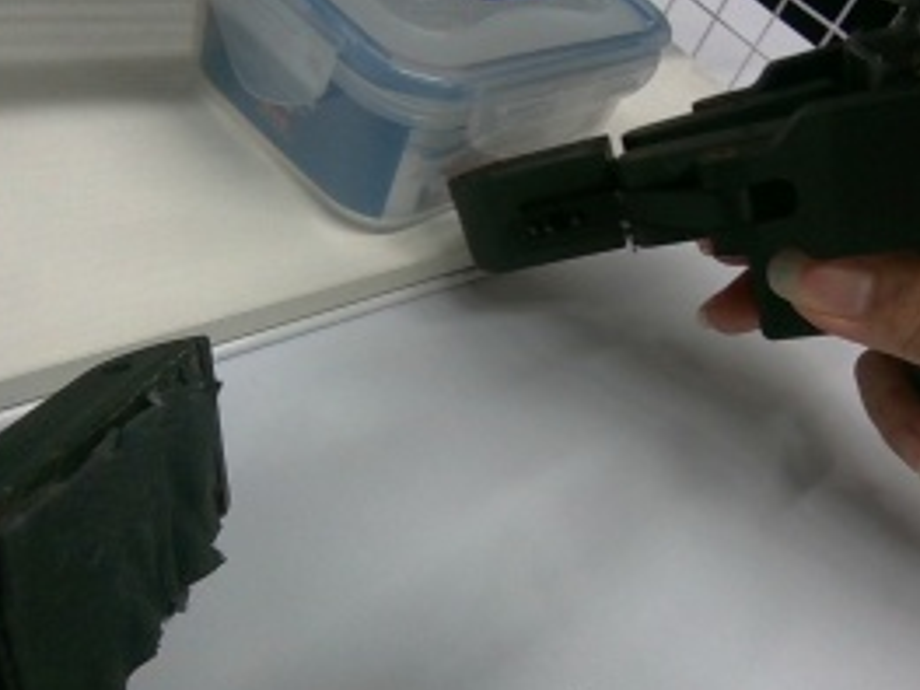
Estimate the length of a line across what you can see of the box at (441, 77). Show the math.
Actual size ≈ 12.7 cm
Endpoints: (211, 77), (648, 77)
Size in pixels = 648 - 211 = 437 px
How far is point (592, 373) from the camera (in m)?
0.22
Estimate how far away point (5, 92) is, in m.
0.18
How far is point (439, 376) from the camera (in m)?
0.20
